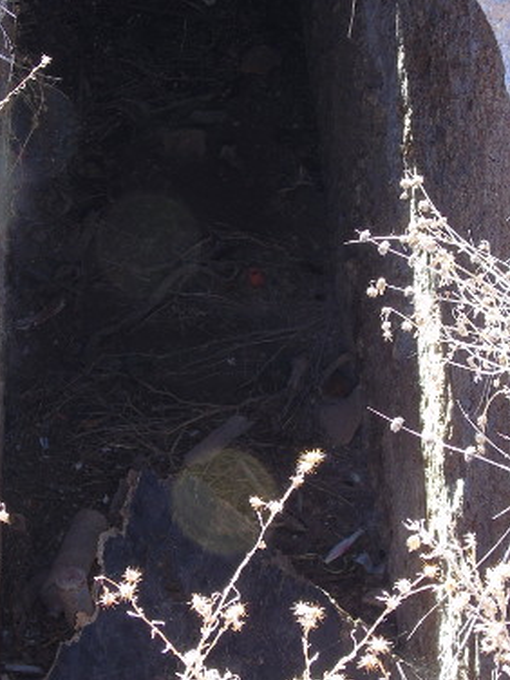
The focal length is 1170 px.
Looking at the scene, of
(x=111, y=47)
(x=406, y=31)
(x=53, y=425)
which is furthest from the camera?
(x=111, y=47)

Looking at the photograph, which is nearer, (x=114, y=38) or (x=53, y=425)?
(x=53, y=425)

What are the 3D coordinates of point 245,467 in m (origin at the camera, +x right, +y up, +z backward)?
(-0.04, -0.48, -4.41)

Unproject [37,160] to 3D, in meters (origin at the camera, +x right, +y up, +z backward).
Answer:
(-0.93, 0.77, -5.00)

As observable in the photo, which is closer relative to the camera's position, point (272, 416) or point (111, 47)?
point (272, 416)

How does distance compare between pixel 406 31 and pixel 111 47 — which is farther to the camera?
pixel 111 47

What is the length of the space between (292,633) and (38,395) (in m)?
1.43

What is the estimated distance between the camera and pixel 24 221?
4906 mm

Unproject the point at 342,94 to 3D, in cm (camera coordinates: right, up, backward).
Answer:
(36, 100, -478)

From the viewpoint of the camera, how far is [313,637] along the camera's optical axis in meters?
3.94

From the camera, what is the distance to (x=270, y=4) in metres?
5.62

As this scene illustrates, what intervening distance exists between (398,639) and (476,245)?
1.53 m

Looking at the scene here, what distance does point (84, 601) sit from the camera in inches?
160

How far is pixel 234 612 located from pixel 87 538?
2536mm

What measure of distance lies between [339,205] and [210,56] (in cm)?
112

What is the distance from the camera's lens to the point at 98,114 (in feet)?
17.3

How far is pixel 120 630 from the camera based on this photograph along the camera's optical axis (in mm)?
3898

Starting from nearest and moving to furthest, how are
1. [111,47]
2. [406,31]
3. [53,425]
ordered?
[406,31] → [53,425] → [111,47]

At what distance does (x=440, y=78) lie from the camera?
137 inches

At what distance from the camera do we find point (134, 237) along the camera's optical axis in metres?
5.02

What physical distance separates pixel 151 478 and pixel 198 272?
40.5 inches

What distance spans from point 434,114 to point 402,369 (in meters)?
0.91

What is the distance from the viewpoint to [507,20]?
2.55 meters
